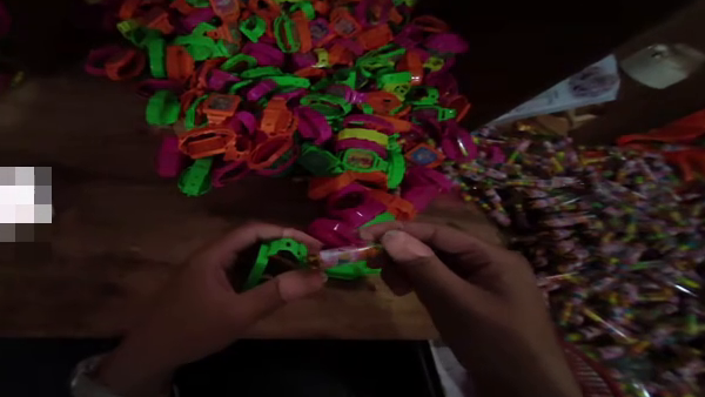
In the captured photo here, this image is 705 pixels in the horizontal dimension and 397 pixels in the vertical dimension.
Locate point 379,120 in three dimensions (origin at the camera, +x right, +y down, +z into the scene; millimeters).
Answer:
(28, -122, 459)

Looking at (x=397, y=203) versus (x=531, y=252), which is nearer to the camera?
(x=397, y=203)

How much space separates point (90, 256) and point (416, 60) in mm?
512

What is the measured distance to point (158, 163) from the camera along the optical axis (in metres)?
0.338

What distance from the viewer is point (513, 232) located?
55.8 cm

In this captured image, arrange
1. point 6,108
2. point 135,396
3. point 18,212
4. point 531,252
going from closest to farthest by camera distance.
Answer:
1. point 135,396
2. point 18,212
3. point 6,108
4. point 531,252

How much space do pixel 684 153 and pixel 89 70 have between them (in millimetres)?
794

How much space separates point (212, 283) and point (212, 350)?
0.158ft

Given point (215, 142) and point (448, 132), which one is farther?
point (448, 132)

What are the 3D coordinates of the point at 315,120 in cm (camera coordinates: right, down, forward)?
(-4.2, -11.6, 42.0)

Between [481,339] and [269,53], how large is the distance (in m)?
0.492

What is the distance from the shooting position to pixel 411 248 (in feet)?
0.729

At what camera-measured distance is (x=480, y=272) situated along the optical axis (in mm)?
228

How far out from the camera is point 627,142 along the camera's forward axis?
668 millimetres

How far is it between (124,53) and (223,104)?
0.156 m

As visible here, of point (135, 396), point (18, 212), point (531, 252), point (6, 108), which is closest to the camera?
point (135, 396)

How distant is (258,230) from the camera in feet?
0.722

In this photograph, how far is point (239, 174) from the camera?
1.226 feet

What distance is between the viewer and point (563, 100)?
601 millimetres

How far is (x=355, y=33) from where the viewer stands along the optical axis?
520 millimetres

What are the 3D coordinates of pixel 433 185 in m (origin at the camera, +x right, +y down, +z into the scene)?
(0.091, -0.022, 0.509)

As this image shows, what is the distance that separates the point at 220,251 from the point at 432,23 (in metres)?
0.587
